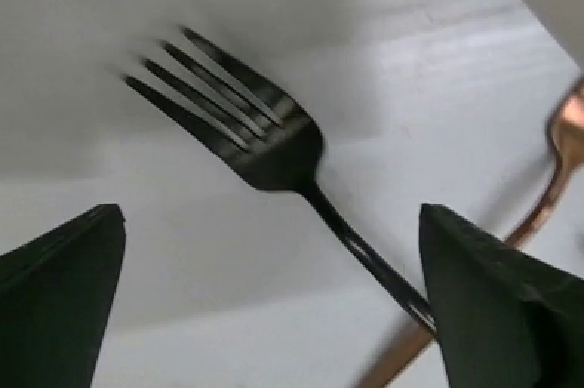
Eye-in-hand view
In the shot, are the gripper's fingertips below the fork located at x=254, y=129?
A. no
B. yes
B
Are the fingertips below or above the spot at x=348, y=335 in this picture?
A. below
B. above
B
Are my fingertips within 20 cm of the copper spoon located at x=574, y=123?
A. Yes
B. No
A
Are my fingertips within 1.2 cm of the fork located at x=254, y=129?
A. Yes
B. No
B
